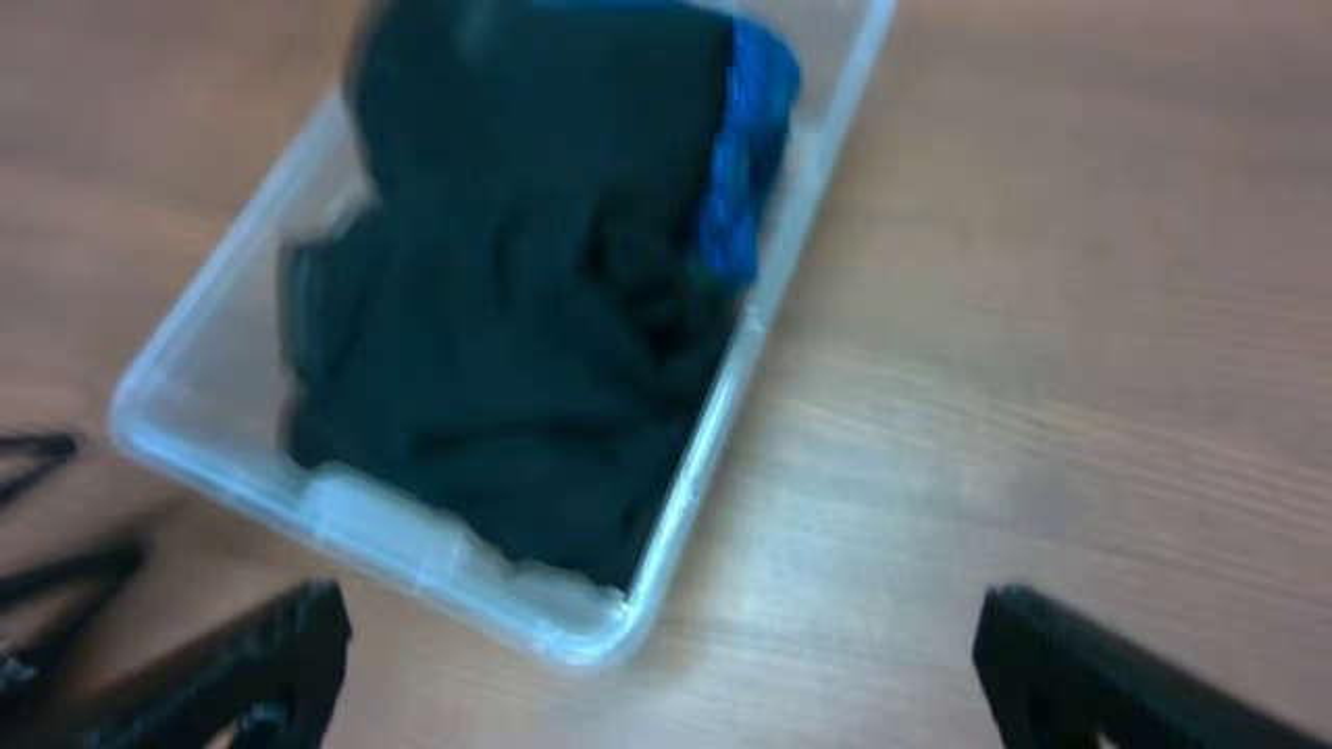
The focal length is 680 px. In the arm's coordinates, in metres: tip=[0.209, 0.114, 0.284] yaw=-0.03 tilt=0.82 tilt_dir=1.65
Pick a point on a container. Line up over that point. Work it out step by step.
Container: at (205, 385)
Where the gripper would land: (726, 641)
Error right in the image ≈ -0.261 m
Error up in the image ≈ 0.120 m
Image right, in the arm's axes = (cos(yaw), sin(yaw)) = (cos(-0.03), sin(-0.03)) = (1.000, -0.030)
Image up, in the arm's axes = (-sin(yaw), cos(yaw)) = (0.030, 1.000)
Move = error right · image right + error up · image up = -0.261 · (1.000, -0.030) + 0.120 · (0.030, 1.000) = (-0.257, 0.128) m
Goal = tip + move = (0.209, 0.114) + (-0.257, 0.128) = (-0.048, 0.242) m
Length of the move = √((-0.257)² + 0.128²) = 0.287 m
Already lined up (within 0.02 m)? 0.287 ≥ 0.02, so no
